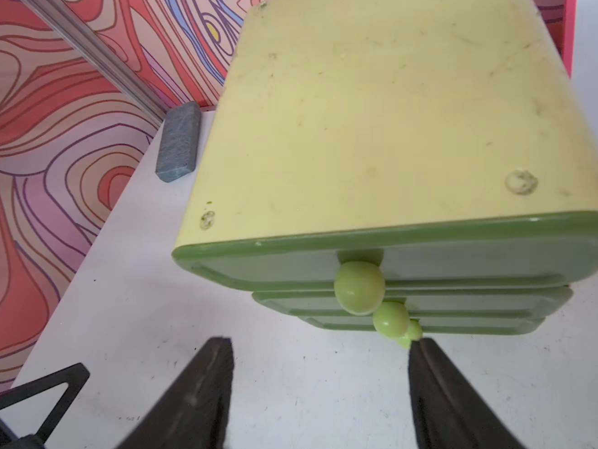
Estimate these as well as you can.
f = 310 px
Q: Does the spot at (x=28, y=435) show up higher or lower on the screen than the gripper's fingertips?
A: lower
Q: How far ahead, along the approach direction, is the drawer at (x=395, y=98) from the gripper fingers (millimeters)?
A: about 88 millimeters
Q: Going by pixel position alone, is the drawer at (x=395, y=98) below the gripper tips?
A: no
